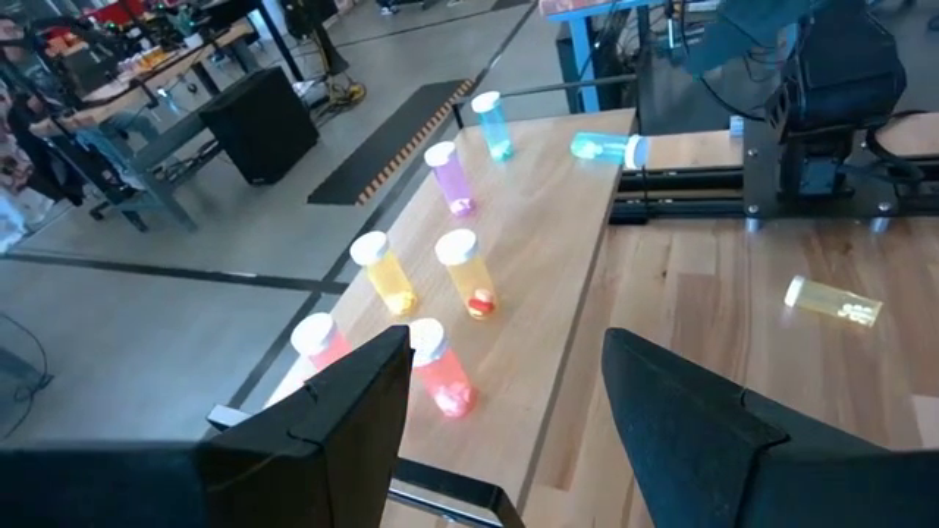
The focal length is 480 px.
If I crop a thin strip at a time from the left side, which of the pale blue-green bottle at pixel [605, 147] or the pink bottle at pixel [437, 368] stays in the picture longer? the pale blue-green bottle
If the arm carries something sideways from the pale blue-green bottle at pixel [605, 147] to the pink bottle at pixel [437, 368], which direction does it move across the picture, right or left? left
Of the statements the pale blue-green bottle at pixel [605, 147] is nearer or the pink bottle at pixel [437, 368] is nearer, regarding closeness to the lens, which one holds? the pink bottle is nearer
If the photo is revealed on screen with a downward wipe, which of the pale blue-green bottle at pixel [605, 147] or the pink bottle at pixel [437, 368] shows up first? the pale blue-green bottle
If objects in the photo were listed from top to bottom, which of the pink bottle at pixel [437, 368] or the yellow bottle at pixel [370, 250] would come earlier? the yellow bottle
